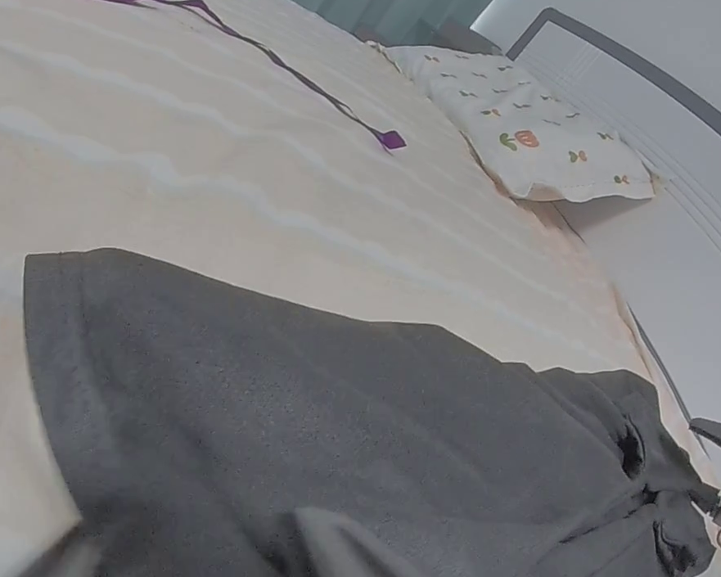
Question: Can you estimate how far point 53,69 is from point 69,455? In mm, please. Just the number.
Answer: 196

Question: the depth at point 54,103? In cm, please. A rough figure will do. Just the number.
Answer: 15

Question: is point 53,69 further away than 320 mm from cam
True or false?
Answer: false

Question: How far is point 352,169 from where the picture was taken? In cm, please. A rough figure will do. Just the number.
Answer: 32

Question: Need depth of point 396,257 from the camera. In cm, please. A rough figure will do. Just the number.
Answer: 27

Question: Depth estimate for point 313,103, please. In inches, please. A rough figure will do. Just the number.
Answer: 15

